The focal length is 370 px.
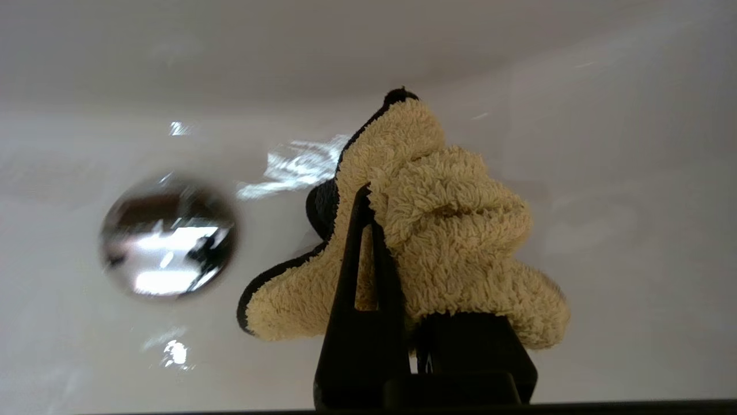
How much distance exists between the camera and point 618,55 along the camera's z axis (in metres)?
0.186

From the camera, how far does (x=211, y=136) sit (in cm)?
21.3

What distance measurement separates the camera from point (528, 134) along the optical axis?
209 millimetres

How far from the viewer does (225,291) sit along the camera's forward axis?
211 mm

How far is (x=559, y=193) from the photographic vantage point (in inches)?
8.19

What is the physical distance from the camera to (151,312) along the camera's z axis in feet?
0.674

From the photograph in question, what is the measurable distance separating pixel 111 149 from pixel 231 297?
4.18 inches

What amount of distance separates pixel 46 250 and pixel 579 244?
11.48 inches

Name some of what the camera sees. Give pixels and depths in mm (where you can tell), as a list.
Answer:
- drain plug [168, 236]: 207 mm
- towel [455, 230]

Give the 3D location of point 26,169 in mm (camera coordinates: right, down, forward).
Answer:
(-184, -21, 197)

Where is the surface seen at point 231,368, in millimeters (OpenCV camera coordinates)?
(-78, 90, 208)

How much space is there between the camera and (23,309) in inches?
7.59

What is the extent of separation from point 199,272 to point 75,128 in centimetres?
10.3

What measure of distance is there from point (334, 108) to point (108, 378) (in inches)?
7.59

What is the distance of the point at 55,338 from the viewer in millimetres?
195
